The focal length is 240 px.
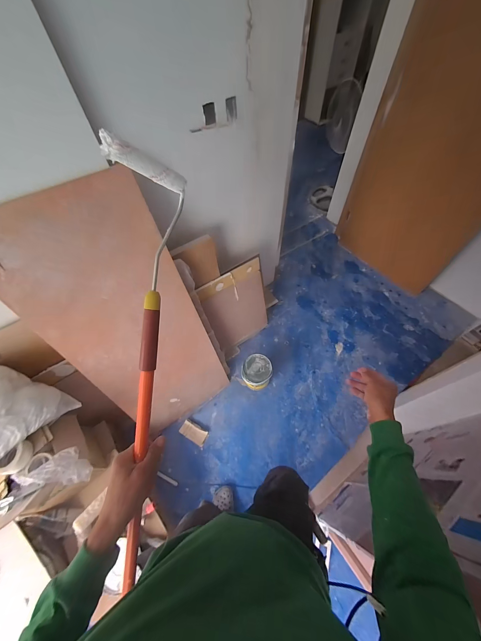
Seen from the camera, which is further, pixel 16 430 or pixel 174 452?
pixel 174 452

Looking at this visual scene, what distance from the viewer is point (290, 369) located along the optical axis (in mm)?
1509

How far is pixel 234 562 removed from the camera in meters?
0.329

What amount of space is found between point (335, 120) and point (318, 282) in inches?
54.18

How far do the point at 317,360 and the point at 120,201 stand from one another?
133.3cm

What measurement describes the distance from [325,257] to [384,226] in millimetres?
442

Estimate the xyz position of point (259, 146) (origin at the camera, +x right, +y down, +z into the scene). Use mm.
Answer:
(86, -778, 1055)

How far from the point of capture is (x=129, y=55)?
61.0cm

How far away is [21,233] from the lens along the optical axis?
686 millimetres

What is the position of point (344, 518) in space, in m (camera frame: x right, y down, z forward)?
(0.367, 0.697, 0.832)

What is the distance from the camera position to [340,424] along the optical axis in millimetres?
1348

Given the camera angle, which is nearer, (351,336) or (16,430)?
(16,430)

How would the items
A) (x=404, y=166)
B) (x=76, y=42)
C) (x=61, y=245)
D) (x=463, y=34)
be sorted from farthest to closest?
1. (x=404, y=166)
2. (x=463, y=34)
3. (x=61, y=245)
4. (x=76, y=42)

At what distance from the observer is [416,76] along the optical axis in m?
1.243

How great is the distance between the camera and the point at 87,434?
3.751ft

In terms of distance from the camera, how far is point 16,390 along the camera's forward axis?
31.51 inches

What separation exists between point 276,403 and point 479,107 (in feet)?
5.845

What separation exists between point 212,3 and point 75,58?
41.8cm

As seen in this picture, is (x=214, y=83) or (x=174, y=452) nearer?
(x=214, y=83)

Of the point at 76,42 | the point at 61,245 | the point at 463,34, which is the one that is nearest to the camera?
the point at 76,42

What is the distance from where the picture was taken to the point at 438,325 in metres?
1.581

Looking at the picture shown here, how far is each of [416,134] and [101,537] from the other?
2078 mm

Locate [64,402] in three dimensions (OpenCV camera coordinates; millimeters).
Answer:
(-671, 313, 903)
